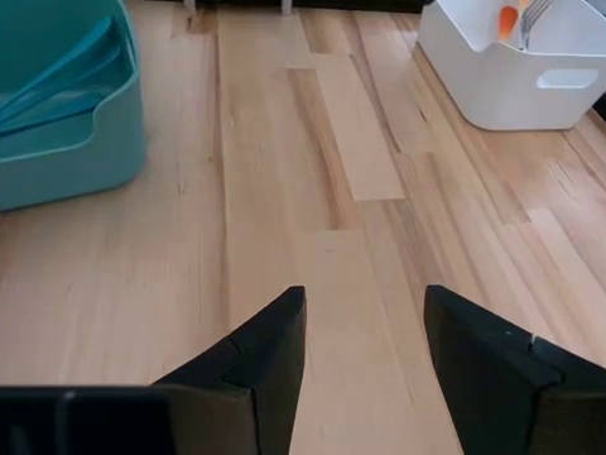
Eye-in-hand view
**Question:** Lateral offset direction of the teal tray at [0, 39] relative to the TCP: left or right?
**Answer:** left

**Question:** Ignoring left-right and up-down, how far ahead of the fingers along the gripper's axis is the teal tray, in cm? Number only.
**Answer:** 21.8

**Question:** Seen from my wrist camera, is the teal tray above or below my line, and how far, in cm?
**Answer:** 8.1 up

